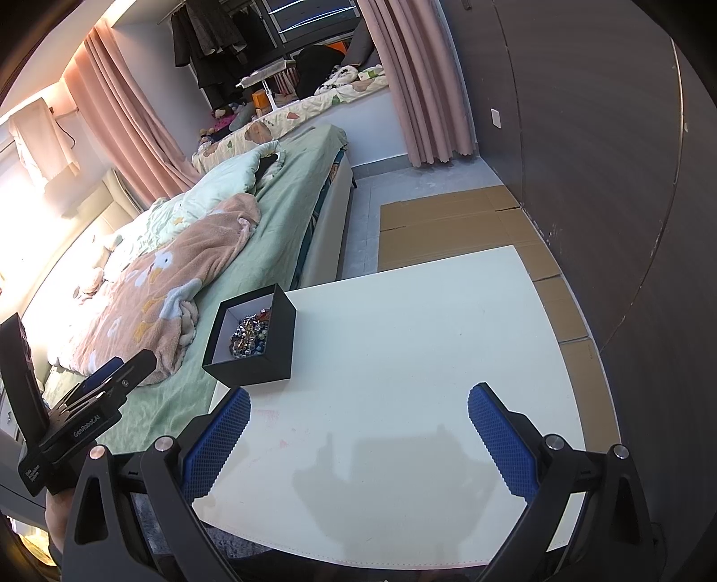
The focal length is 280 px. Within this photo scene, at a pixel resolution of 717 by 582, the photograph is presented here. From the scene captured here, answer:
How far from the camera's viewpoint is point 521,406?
8.46 inches

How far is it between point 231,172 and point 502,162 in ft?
4.075

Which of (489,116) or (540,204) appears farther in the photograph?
(489,116)

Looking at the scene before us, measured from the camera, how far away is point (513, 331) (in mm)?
266

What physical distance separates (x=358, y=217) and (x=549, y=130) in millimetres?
1029

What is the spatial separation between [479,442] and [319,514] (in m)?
0.168

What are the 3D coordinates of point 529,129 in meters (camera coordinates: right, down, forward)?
(0.615, -0.640, 0.691)

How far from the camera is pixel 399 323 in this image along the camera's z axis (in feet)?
1.087

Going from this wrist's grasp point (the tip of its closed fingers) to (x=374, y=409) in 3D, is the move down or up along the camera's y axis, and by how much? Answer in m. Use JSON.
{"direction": "down", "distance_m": 0.069}

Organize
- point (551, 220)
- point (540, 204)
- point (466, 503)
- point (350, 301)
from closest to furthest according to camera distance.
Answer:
point (466, 503) → point (350, 301) → point (551, 220) → point (540, 204)

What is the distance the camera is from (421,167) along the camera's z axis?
1.594m

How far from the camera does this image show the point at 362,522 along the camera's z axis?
19.8 centimetres

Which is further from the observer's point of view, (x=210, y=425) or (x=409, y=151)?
(x=409, y=151)

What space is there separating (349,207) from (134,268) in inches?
45.71

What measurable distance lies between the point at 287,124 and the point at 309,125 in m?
0.145

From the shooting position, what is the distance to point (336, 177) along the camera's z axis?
1.217 m

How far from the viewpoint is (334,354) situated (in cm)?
33.5

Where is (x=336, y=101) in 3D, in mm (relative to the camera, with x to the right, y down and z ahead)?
(-131, -1241, 1323)

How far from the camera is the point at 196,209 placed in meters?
0.840

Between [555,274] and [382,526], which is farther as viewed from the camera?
[555,274]

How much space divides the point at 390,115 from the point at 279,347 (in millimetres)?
1638

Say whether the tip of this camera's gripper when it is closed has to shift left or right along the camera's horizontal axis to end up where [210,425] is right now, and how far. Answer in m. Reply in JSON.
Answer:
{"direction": "left", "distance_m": 0.053}

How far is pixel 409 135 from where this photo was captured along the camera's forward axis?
133.2 cm

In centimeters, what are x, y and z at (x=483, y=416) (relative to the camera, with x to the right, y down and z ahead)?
(5.0, 4.3, 9.5)

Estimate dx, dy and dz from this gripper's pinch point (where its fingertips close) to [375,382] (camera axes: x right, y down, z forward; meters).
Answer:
(0.018, 0.045, 0.163)

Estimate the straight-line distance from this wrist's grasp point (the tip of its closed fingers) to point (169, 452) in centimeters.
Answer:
9.1

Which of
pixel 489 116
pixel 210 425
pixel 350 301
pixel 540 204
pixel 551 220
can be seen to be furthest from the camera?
pixel 489 116
